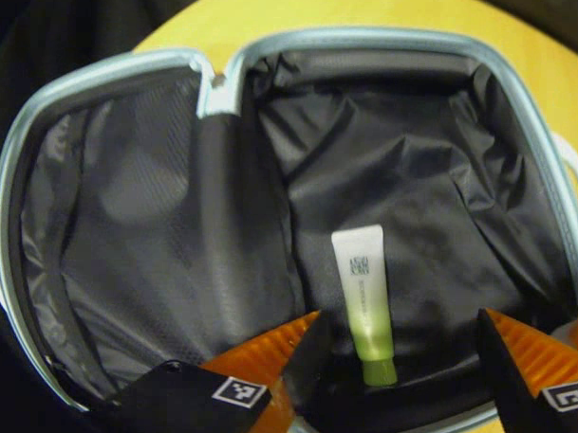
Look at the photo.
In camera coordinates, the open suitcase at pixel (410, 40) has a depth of 17 centimeters.
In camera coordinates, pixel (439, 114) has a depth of 22 centimeters.
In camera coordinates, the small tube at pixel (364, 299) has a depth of 17 centimeters.
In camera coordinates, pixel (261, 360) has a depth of 11 centimeters.
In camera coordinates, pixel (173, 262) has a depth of 17 centimeters.
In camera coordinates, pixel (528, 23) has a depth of 28 centimeters.
